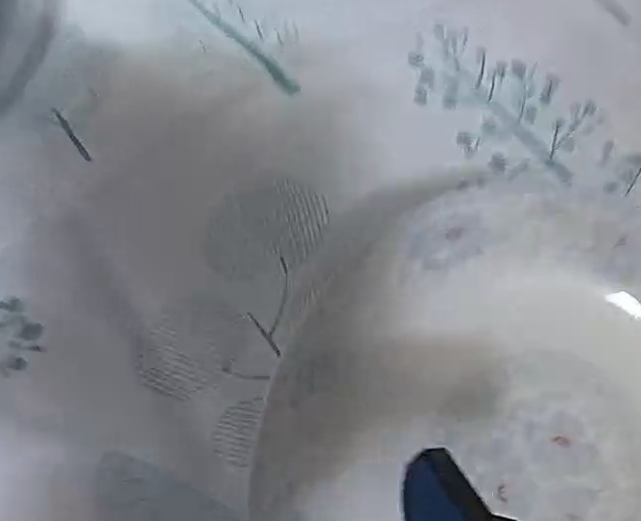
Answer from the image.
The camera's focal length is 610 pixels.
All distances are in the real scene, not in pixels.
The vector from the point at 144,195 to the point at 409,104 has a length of 10.1 cm.
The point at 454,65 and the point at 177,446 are 17.1 cm apart.
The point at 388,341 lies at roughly 17.9 cm from the camera.
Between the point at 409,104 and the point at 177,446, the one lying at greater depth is the point at 409,104.
